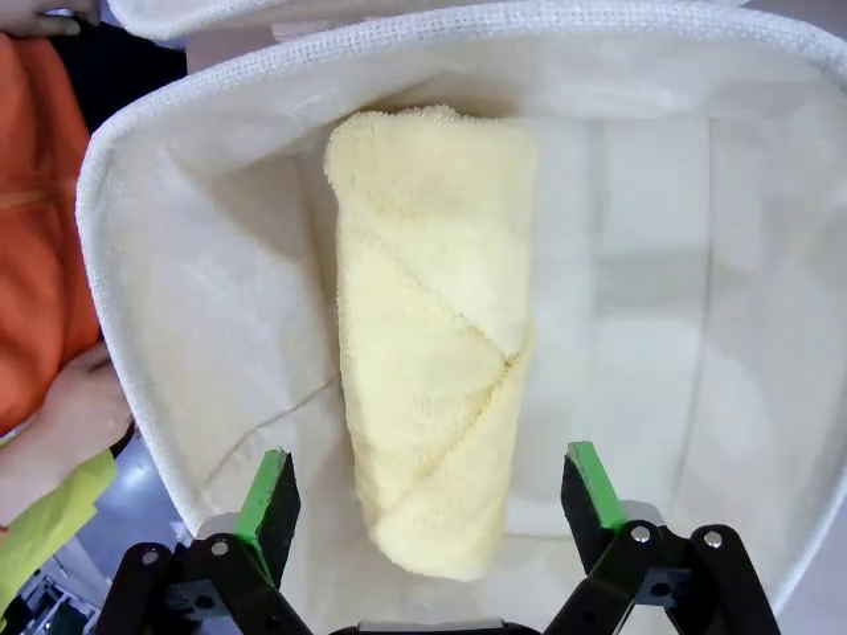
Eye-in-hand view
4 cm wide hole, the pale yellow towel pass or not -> Nope.
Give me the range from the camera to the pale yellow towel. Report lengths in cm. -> 17.3 cm.
